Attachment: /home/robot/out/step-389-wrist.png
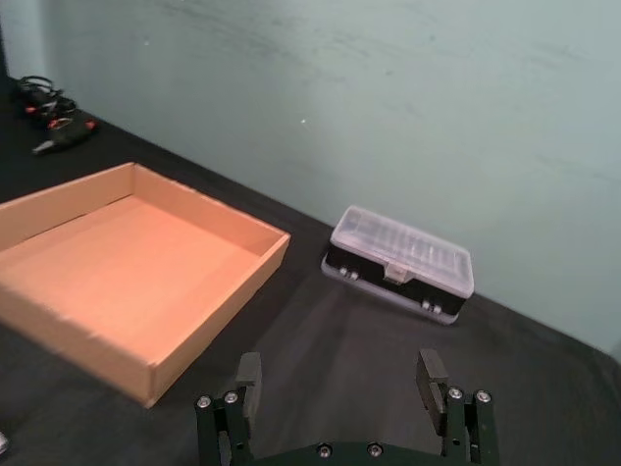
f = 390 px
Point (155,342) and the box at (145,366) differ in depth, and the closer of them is the box at (145,366).
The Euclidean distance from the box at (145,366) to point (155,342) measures 6.0 cm.
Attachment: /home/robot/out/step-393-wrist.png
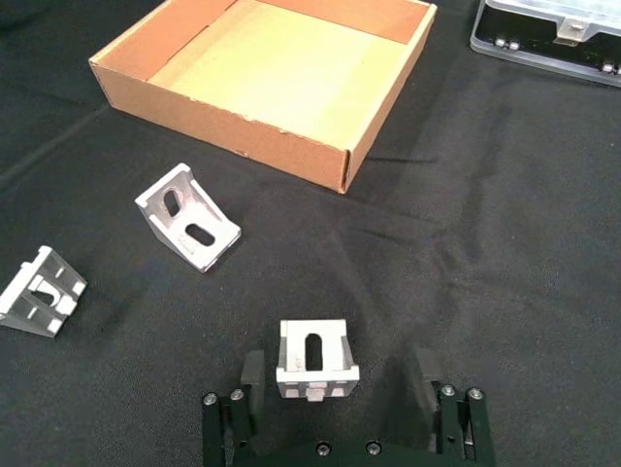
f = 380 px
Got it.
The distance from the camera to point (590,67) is 34.1 cm.
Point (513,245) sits 24.8 cm from the camera.
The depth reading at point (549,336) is 21.6 cm.
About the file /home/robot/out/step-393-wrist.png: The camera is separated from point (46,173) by 26.1 cm.
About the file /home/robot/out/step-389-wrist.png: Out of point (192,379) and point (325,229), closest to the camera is point (192,379).
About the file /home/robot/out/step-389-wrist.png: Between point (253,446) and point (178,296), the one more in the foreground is point (253,446).
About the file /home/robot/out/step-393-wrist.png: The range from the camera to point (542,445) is 18.7 cm.
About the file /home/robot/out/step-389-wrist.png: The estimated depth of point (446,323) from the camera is 41.1 cm.
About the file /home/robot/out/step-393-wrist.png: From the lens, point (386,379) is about 19.9 cm away.
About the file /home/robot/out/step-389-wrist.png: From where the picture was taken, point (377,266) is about 40.3 cm away.
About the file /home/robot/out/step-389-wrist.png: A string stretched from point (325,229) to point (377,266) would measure 12.5 cm.
